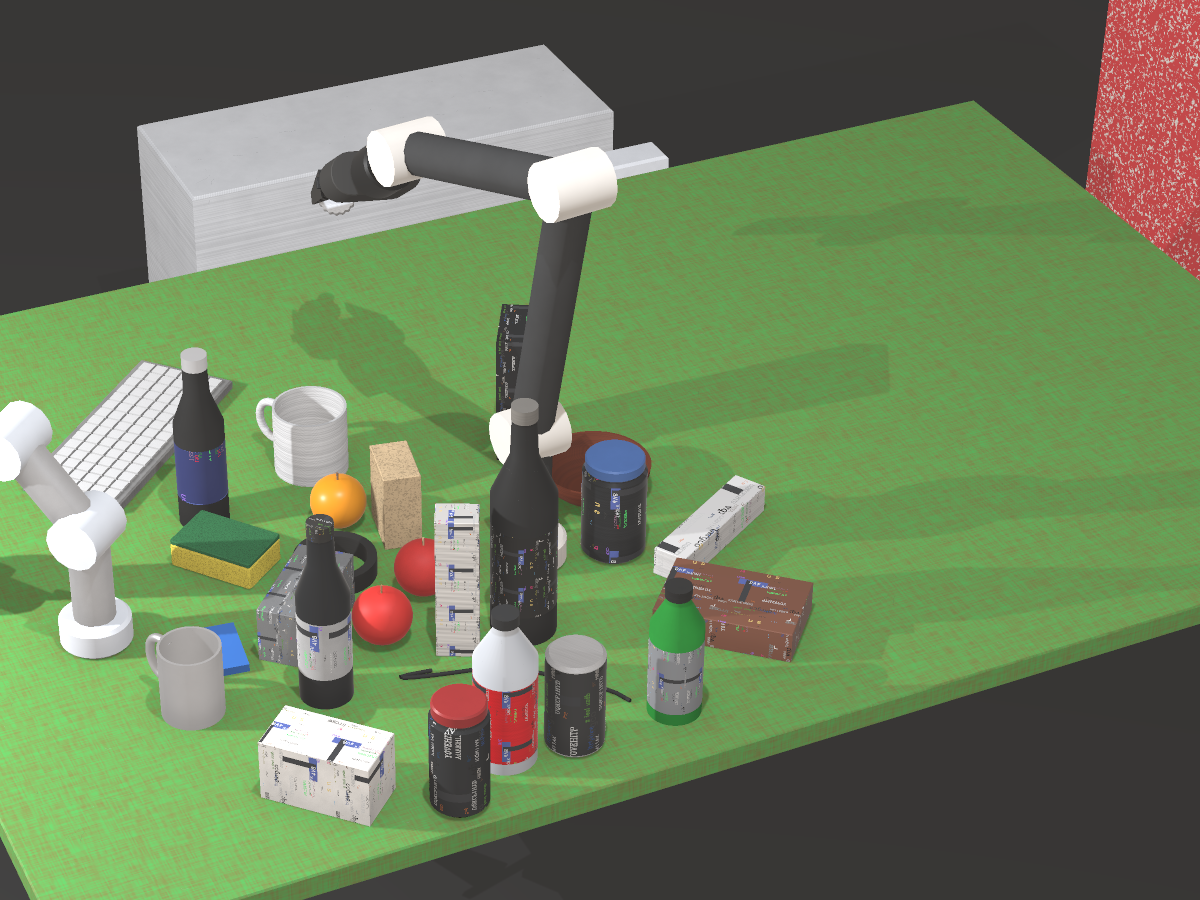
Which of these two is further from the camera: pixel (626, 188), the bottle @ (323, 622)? pixel (626, 188)
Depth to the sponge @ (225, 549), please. 3.46m
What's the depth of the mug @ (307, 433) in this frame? 3.59m
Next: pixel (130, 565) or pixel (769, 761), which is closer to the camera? pixel (130, 565)
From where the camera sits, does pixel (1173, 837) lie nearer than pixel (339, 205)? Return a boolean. false
